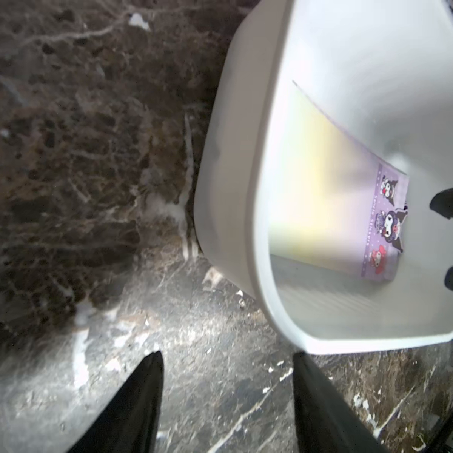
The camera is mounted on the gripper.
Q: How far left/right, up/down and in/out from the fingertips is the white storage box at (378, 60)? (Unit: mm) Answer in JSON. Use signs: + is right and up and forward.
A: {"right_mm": 94, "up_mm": 99, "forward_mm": 115}
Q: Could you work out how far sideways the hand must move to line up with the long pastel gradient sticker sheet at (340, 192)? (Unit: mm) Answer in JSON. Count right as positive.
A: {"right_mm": 91}
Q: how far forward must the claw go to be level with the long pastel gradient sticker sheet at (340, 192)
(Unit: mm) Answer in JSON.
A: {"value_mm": 120}
